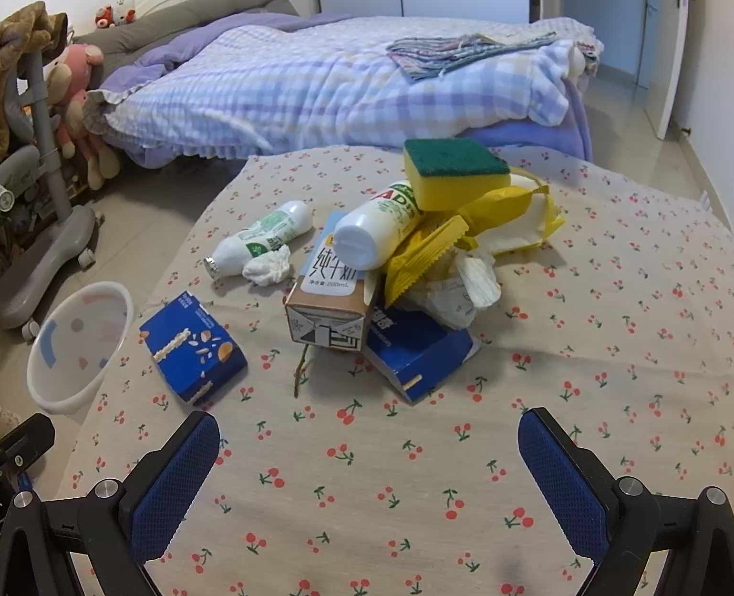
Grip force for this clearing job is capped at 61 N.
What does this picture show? A gripper faces a cloth-covered table scattered with empty packaging, bottles, crumpled tissue and a sponge, with a bed behind it.
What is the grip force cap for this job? 61 N
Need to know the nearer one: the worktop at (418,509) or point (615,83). the worktop at (418,509)
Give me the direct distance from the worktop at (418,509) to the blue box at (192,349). 7.4 inches
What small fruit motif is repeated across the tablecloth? Red cherries
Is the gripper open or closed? The gripper is open.
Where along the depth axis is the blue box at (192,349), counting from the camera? 8.7 inches
